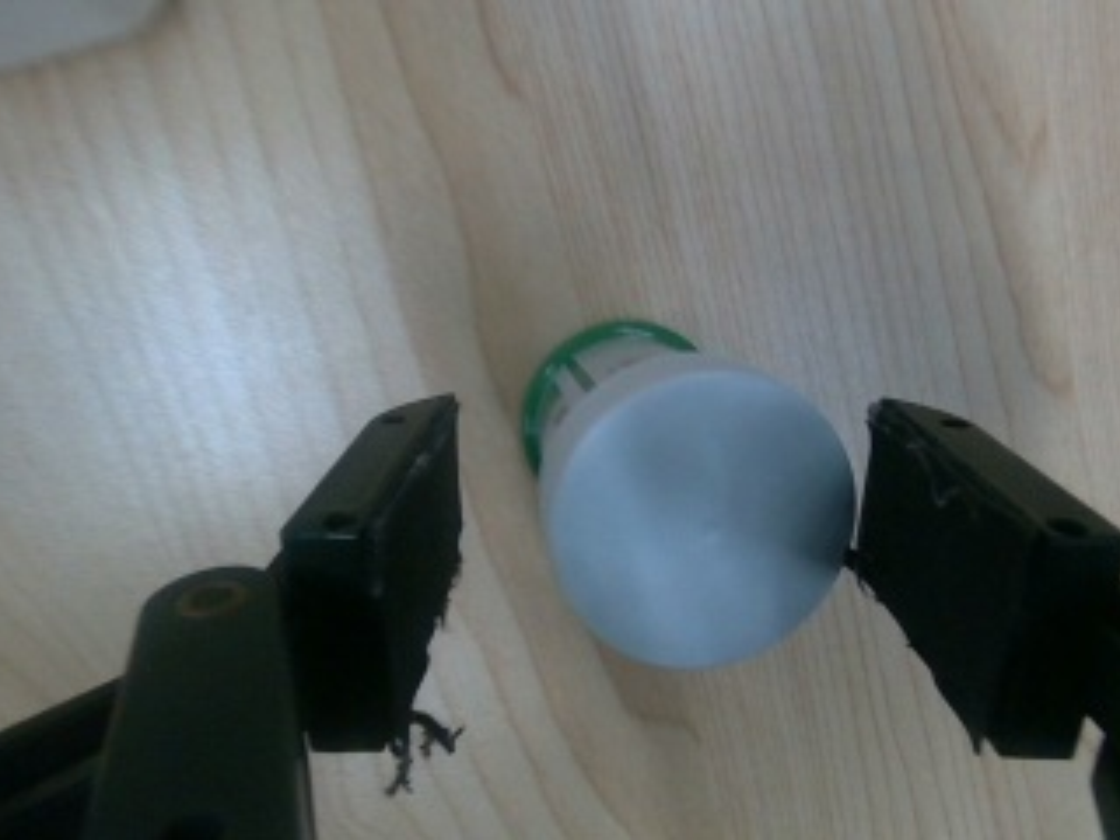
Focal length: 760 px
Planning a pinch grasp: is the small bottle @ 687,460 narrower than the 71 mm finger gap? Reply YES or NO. YES
